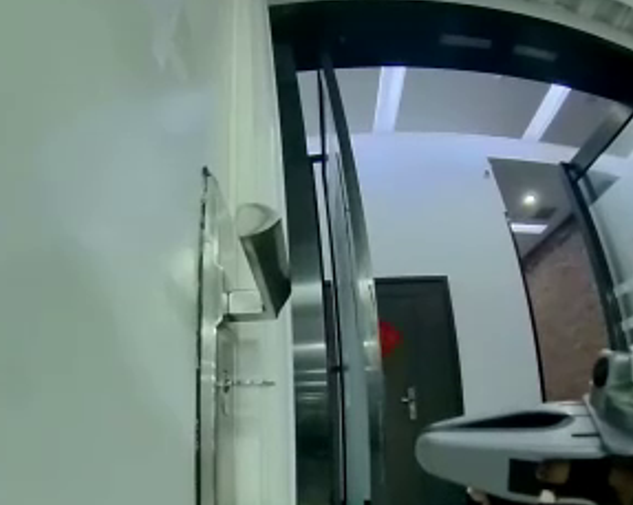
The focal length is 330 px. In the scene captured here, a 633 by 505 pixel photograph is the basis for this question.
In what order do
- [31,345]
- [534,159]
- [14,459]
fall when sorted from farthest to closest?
[534,159] → [31,345] → [14,459]

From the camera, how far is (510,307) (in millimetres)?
3409

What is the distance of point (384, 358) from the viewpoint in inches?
121.25

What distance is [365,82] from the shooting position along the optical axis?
3.97 metres

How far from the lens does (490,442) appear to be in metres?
0.14

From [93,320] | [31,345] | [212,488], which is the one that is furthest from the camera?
[212,488]

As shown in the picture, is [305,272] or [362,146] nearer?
[305,272]

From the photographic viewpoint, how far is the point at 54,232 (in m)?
0.10

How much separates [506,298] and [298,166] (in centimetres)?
340.6

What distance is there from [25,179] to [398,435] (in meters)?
3.27

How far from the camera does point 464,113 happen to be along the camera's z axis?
4.23 m

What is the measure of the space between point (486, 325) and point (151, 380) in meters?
3.69

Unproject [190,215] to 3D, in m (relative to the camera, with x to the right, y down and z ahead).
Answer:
(-0.097, -0.033, 0.257)

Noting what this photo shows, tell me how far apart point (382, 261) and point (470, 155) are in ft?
6.58

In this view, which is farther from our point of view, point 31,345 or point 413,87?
point 413,87

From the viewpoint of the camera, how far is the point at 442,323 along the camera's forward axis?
3266mm

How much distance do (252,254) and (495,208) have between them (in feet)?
14.36

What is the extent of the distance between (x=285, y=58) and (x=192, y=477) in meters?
1.15

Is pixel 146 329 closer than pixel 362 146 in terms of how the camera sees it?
Yes

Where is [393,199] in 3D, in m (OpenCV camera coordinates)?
(0.856, -0.600, 3.887)

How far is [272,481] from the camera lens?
0.28 meters

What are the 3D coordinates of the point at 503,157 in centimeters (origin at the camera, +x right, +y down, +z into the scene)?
(243.3, -132.0, 437.5)

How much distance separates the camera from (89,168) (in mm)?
131
